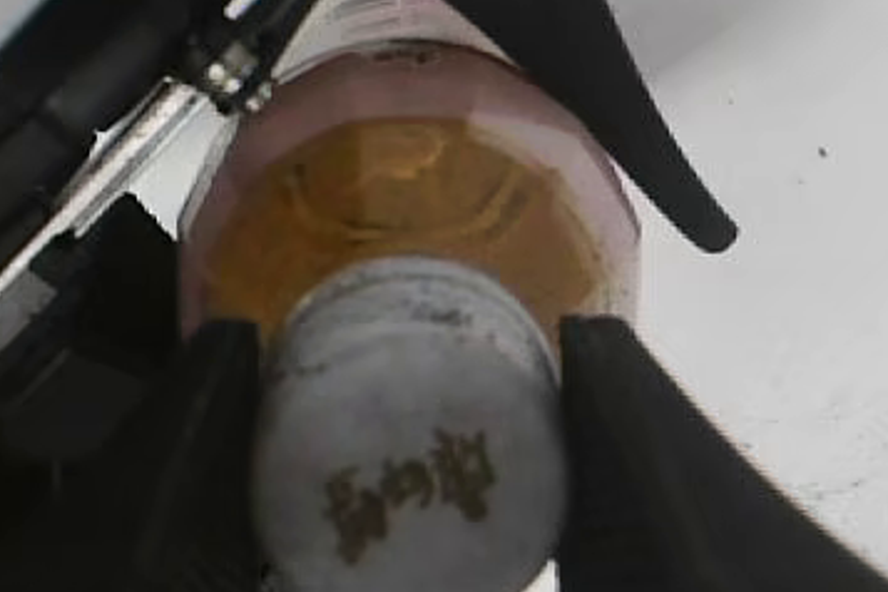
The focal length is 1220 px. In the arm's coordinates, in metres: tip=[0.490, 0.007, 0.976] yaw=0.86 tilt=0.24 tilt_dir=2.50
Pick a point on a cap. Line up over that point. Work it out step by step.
Cap: at (414, 473)
Where the gripper would land: (414, 414)
Gap right in the picture ≈ 0.000 m
Gap up in the picture ≈ 0.001 m
Picture right, in the arm's axes = (cos(yaw), sin(yaw)) = (cos(0.86), sin(0.86)) = (0.652, 0.758)
Picture up, in the arm's axes = (-sin(yaw), cos(yaw)) = (-0.758, 0.652)
Move = gap right × picture right + gap up × picture up = 0.000 × (0.652, 0.758) + 0.001 × (-0.758, 0.652) = (-0.001, 0.001) m
Goal = tip + move = (0.490, 0.007) + (-0.001, 0.001) = (0.489, 0.008) m
Length of the move = √((-0.001)² + 0.001²) = 0.001 m
Lined up before moving (within 0.02 m)? 0.001 < 0.02, so yes
